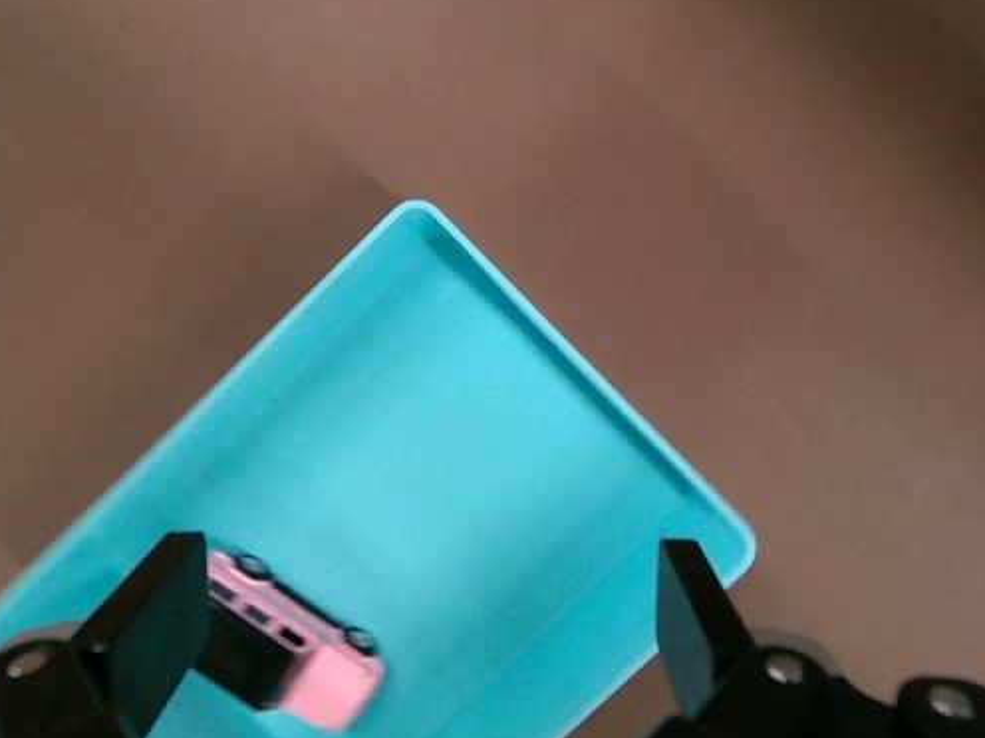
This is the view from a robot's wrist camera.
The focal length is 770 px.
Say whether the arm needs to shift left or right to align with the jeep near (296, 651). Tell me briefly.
Should be left.

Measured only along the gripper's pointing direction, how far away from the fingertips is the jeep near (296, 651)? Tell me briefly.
Approximately 24.3 centimeters.

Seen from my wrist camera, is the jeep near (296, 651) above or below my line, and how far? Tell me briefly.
17.9 centimeters down.

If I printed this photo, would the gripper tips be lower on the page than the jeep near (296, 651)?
No.

